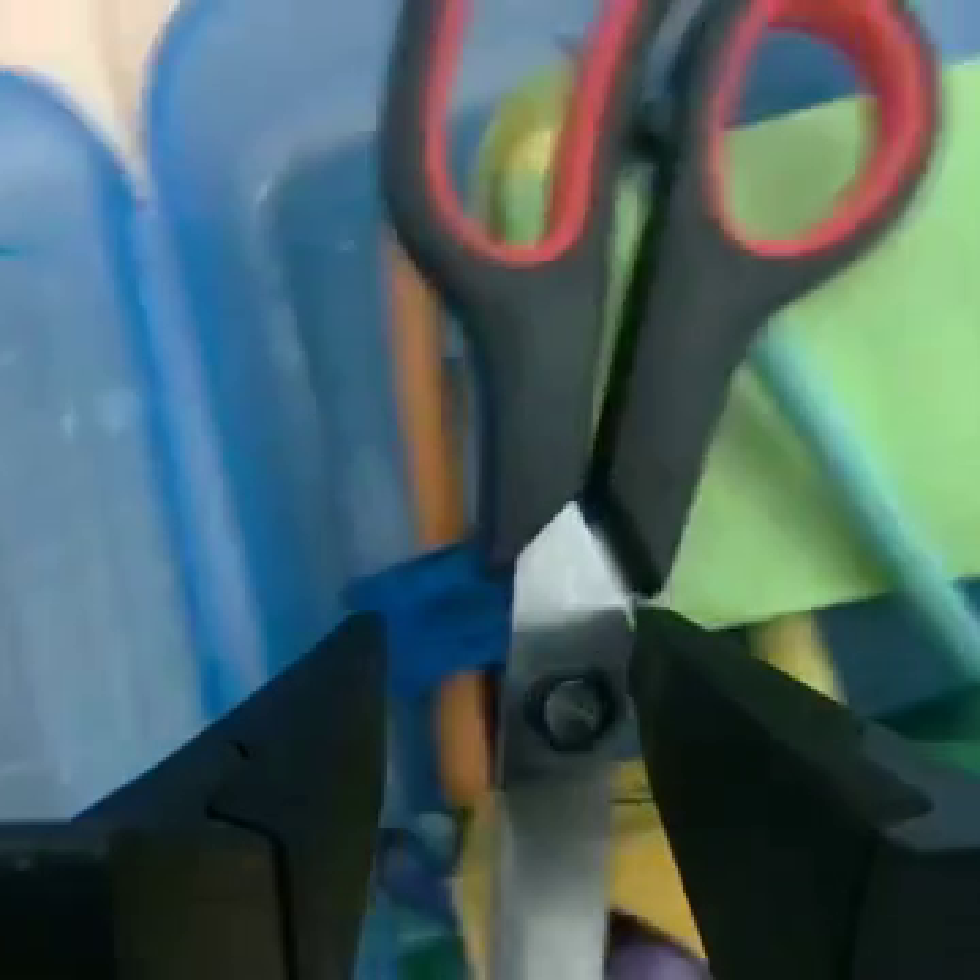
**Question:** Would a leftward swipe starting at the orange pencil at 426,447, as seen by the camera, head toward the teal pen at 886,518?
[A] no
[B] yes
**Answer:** A

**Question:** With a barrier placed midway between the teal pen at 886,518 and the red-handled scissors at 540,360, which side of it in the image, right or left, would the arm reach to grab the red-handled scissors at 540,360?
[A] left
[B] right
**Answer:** A

